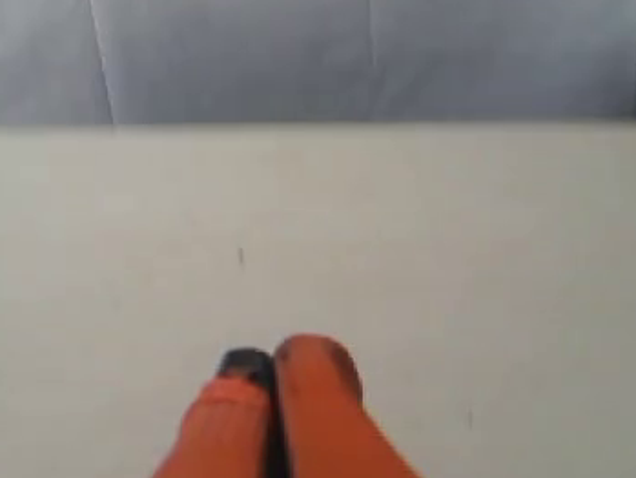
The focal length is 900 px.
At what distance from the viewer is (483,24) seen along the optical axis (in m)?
0.768

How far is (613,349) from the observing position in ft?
1.597

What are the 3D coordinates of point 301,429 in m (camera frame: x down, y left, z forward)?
(0.019, 0.002, 0.093)

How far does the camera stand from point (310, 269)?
1.805 feet

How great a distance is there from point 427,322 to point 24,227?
0.277 meters

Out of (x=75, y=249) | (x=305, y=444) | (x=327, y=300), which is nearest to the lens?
(x=305, y=444)

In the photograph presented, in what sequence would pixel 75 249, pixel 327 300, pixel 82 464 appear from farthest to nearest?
pixel 75 249
pixel 327 300
pixel 82 464

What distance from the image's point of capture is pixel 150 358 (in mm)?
486

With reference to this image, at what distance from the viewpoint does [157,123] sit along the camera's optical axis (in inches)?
33.68

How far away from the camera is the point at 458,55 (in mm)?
786

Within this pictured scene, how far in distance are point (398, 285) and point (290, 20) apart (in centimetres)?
33.7

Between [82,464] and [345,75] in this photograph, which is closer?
[82,464]

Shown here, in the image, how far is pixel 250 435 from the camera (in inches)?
3.66

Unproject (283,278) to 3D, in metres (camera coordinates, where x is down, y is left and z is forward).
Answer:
(0.024, 0.021, 0.544)

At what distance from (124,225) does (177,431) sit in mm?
193

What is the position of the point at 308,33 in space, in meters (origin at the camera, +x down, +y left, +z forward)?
(-0.182, 0.008, 0.786)

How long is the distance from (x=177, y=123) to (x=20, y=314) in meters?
0.370

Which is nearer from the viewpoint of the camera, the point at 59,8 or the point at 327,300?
the point at 327,300

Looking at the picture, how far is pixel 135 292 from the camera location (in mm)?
535

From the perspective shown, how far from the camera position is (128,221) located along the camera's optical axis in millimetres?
599

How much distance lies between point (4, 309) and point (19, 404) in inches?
3.29

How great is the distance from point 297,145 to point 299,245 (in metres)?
0.136

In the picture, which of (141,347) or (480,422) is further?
(141,347)
